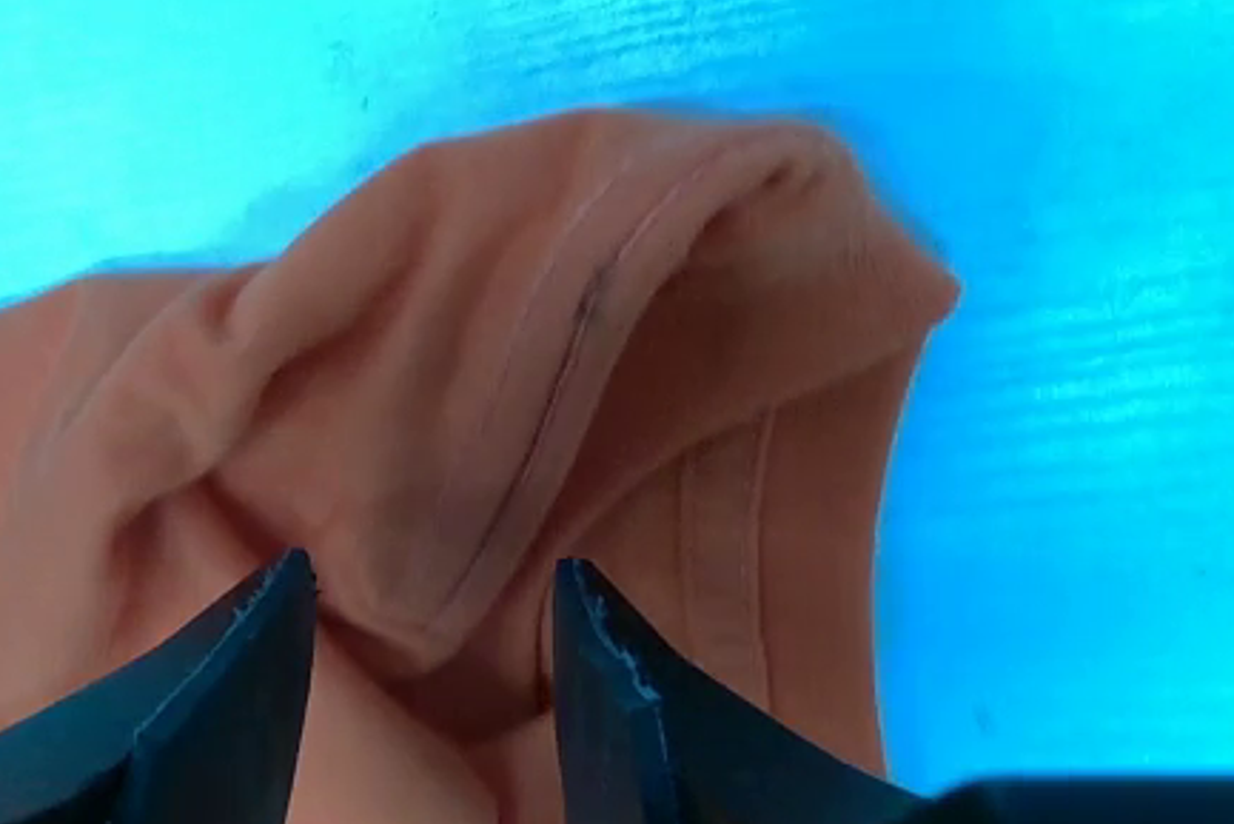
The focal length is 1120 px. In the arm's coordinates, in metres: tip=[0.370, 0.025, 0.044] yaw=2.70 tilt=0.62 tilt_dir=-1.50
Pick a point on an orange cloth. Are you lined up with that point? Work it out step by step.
Orange cloth: at (611, 337)
Spot straight below the gripper: (468, 541)
Error right in the picture ≈ 0.020 m
Error up in the picture ≈ 0.033 m
Picture right, in the arm's axes = (cos(yaw), sin(yaw)) = (cos(2.70), sin(2.70)) = (-0.904, 0.427)
Picture up, in the arm's axes = (-sin(yaw), cos(yaw)) = (-0.427, -0.904)
Move = error right · picture right + error up · picture up = 0.020 · (-0.904, 0.427) + 0.033 · (-0.427, -0.904) = (-0.032, -0.021) m
New position = tip + move = (0.370, 0.025) + (-0.032, -0.021) = (0.338, 0.004) m
Length of the move = √((-0.032)² + (-0.021)²) = 0.038 m
Lined up (within 0.02 m)? 0.038 ≥ 0.02, so no
